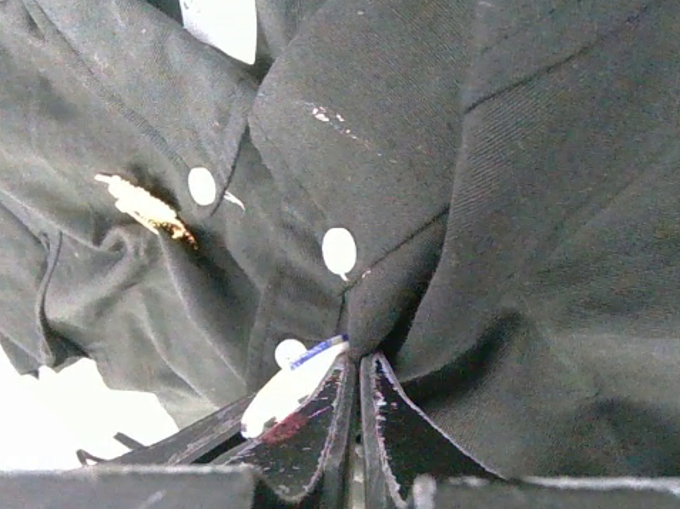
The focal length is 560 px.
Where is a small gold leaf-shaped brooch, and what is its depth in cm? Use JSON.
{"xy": [153, 213], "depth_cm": 21.5}
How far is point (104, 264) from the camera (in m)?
0.269
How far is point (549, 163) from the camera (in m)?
0.107
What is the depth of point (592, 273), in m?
0.127
